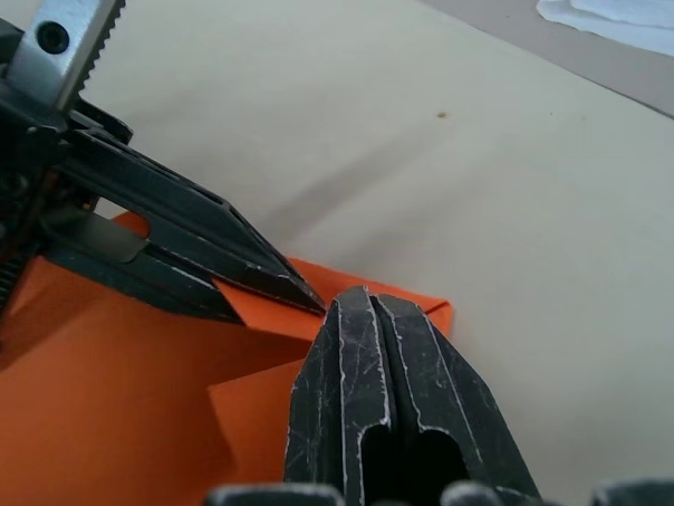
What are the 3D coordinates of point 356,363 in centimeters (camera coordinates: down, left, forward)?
(1.7, -0.3, 6.7)

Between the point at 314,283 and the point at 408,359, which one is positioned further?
the point at 314,283

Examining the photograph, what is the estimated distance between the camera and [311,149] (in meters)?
0.176

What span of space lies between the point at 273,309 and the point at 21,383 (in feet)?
0.253

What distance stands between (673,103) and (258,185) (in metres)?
0.168

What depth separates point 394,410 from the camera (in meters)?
0.061

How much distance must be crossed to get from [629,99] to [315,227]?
0.139 m

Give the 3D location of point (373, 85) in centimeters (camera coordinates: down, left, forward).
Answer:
(-7.5, -1.6, 19.4)

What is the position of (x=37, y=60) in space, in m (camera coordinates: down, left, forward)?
(-0.040, 0.062, 0.090)

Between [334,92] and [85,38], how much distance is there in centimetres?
12.0

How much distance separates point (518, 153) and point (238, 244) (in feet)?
0.368

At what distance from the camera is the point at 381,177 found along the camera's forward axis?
6.45 inches

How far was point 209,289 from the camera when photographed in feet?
0.375

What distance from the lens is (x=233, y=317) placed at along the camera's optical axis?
11.8cm

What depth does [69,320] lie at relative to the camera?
132mm

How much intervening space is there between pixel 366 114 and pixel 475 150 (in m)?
0.048

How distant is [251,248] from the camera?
0.114 m

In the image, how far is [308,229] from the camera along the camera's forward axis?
6.07 inches

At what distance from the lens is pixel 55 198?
0.353ft

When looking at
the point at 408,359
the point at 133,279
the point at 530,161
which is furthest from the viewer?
the point at 530,161

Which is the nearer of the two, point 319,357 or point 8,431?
point 319,357

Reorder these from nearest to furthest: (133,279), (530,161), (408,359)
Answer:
(408,359) < (133,279) < (530,161)

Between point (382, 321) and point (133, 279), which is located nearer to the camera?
point (382, 321)
